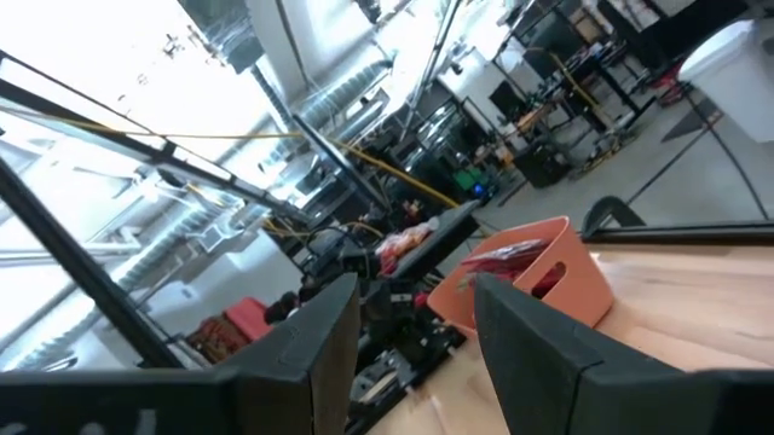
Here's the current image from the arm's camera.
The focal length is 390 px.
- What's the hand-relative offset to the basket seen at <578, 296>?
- right by 22.6 cm, down by 19.8 cm and forward by 31.5 cm
